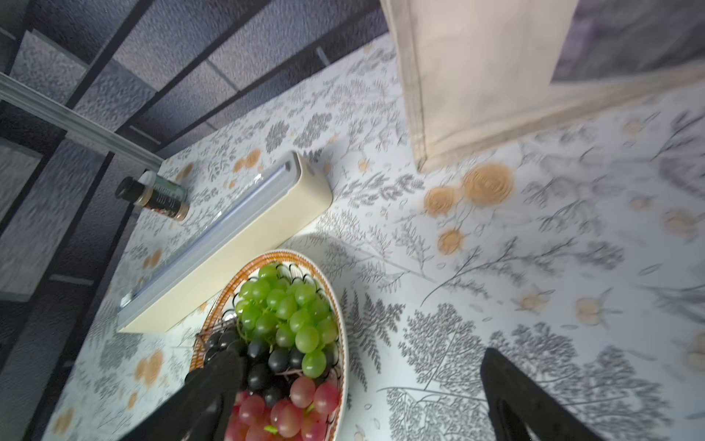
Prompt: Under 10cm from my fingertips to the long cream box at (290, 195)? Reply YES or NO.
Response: NO

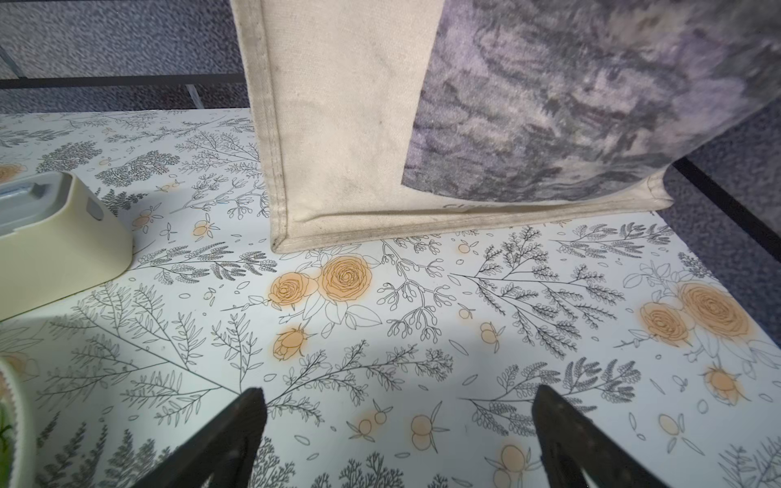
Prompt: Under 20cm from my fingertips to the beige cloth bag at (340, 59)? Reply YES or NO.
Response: YES

